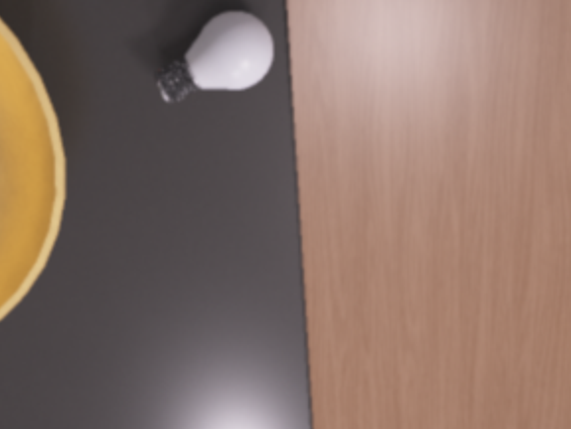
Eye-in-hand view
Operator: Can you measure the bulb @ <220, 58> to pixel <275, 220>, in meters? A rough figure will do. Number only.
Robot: 0.09
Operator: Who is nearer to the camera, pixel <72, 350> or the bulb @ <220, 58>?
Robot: bulb @ <220, 58>
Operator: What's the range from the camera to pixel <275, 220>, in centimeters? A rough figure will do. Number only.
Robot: 39
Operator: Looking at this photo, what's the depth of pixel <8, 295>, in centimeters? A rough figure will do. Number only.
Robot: 34
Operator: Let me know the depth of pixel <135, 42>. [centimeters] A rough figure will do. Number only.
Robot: 35
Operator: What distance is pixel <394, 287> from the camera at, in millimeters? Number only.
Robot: 1244
